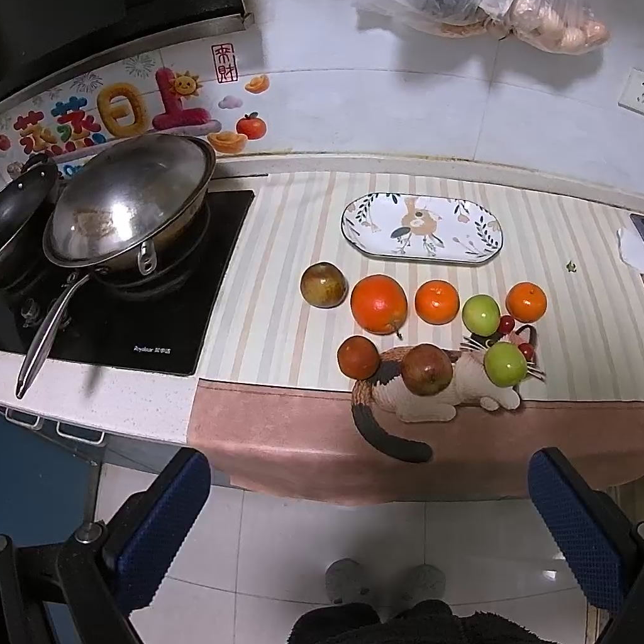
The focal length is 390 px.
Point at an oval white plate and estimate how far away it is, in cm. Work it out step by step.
Pixel: (402, 226)
Endpoints: (341, 221), (502, 233)
Apparent size = √((502 - 341)² + (233 - 221)²) = 161 px
Actual size ≈ 28.6 cm
Distance = focal length · actual size / apparent size = 390 · 28.6 / 161 = 69.3 cm
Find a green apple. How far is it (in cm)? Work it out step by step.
Pixel: (482, 314)
Endpoints: (481, 294), (481, 335)
Apparent size = 335 - 294 = 41 px
Actual size ≈ 5.9 cm
Distance = focal length · actual size / apparent size = 390 · 5.9 / 41 = 56.1 cm
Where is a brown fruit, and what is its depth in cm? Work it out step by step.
Pixel: (426, 368)
Endpoints: (418, 345), (434, 394)
Apparent size = √((434 - 418)² + (394 - 345)²) = 52 px
Actual size ≈ 6.6 cm
Distance = focal length · actual size / apparent size = 390 · 6.6 / 52 = 49.5 cm
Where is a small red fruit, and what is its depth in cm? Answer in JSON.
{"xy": [248, 124], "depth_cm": 66.0}
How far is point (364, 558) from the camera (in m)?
1.078
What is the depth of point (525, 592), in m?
1.006
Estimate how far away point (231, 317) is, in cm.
57.4
